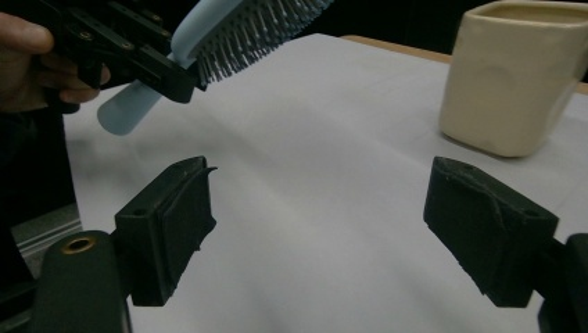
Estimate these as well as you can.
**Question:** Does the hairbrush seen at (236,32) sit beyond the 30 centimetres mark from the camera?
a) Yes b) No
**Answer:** b) No

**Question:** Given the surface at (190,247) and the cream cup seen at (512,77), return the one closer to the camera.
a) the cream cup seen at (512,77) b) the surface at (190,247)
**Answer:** b) the surface at (190,247)

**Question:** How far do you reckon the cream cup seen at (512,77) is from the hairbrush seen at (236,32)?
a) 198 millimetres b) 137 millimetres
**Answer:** a) 198 millimetres

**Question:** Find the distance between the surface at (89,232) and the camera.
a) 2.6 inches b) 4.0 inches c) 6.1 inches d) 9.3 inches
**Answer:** a) 2.6 inches

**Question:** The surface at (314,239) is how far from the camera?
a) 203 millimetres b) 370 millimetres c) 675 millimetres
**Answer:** a) 203 millimetres

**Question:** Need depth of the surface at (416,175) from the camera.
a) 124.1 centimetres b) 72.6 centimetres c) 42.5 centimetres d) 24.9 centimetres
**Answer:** d) 24.9 centimetres

